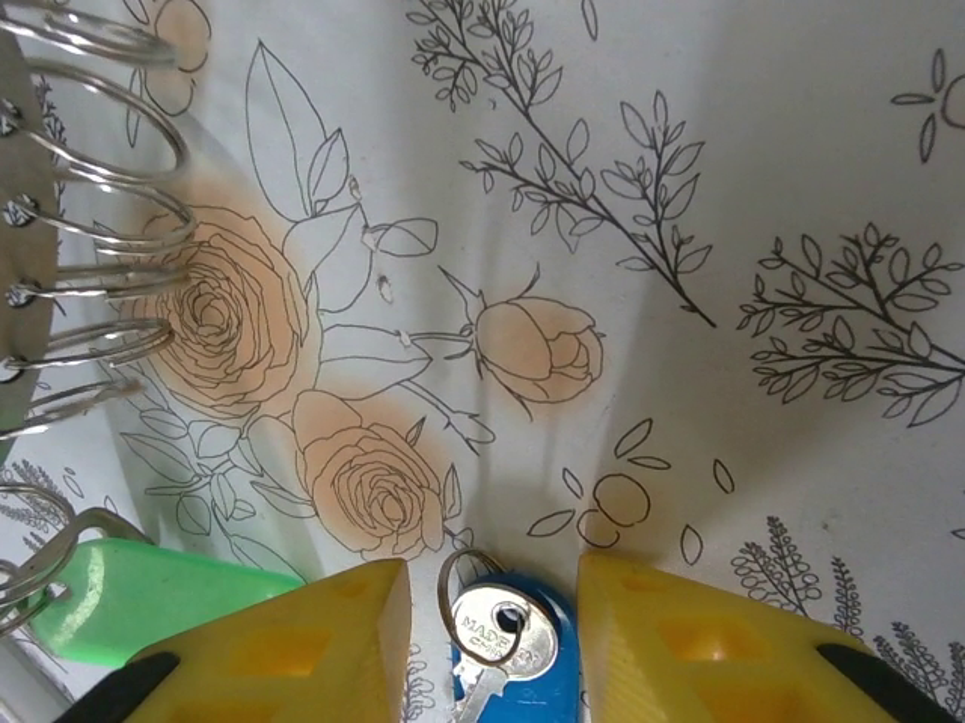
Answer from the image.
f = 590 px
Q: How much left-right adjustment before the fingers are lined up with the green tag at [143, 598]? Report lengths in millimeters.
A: Around 61 mm left.
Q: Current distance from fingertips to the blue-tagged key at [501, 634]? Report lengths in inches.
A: It's 0.4 in.
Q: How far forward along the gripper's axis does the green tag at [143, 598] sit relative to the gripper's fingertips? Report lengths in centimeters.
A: 0.6 cm along the approach axis.
